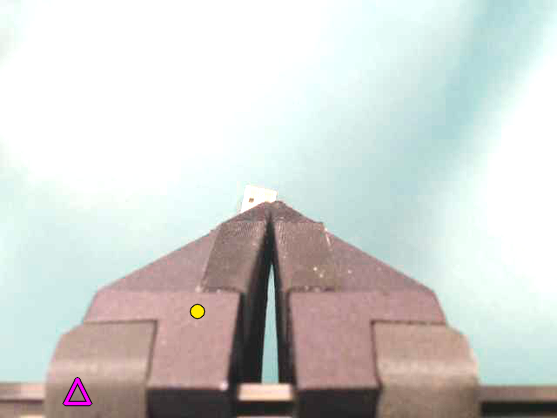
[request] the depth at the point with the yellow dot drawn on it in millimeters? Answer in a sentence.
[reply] The estimated depth of the point with the yellow dot drawn on it from the camera is 67 millimeters.
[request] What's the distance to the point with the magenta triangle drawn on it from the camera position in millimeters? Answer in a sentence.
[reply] From the viewpoint of this photo, the point with the magenta triangle drawn on it is 57 millimeters away.
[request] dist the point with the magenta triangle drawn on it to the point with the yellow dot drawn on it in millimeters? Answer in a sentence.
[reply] The distance separating the point with the magenta triangle drawn on it and the point with the yellow dot drawn on it is roughly 16 millimeters.
